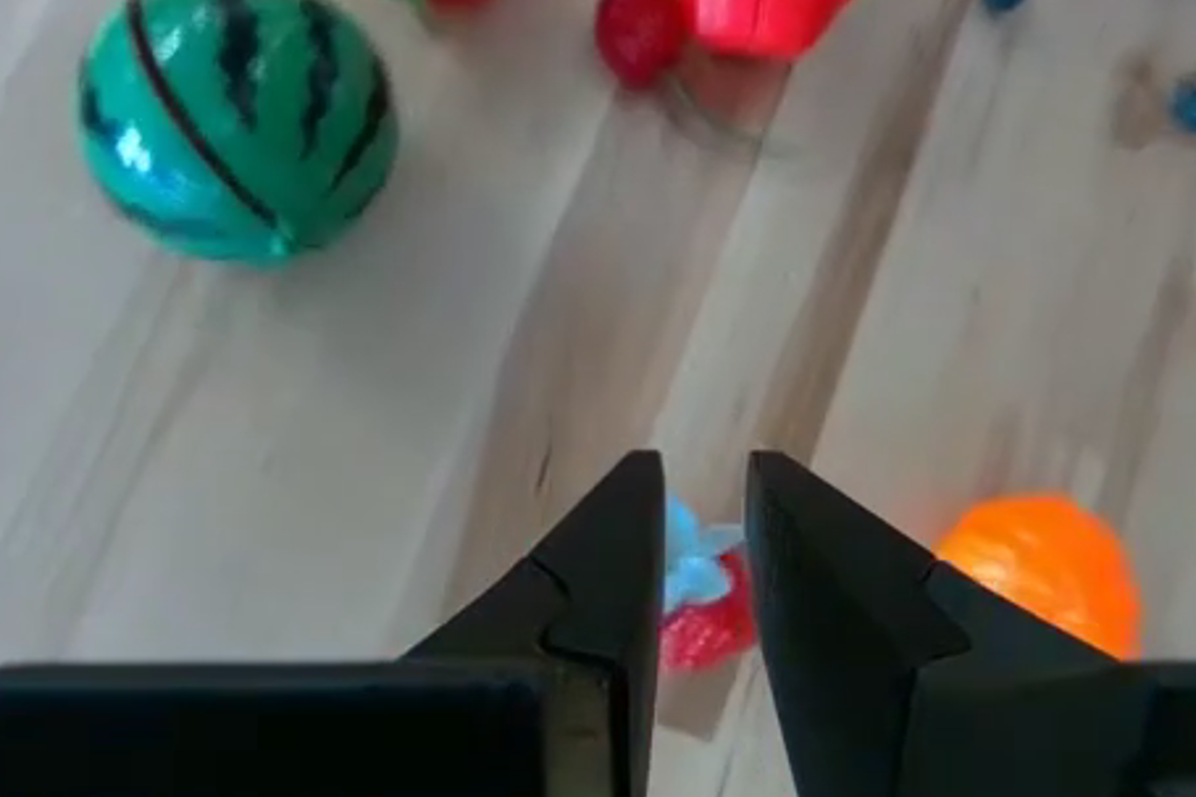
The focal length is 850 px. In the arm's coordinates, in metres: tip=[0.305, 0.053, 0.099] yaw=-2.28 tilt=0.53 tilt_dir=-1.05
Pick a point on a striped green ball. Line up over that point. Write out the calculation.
Striped green ball: at (237, 80)
Spot straight below the gripper: (599, 487)
Gap right in the image: about -0.076 m
Gap up in the image: about 0.075 m
Image right, in the arm's axes = (cos(yaw), sin(yaw)) = (cos(-2.28), sin(-2.28)) = (-0.651, -0.759)
Image up, in the arm's axes = (-sin(yaw), cos(yaw)) = (0.759, -0.651)
Move = gap right * image right + gap up * image up = -0.076 * (-0.651, -0.759) + 0.075 * (0.759, -0.651) = (0.106, 0.009) m
Goal = tip + move = (0.305, 0.053) + (0.106, 0.009) = (0.411, 0.062) m
Length of the move = sqrt(0.106^2 + 0.009^2) = 0.106 m
Lined up before moving (within 0.02 m)? 0.106 >= 0.02, so no
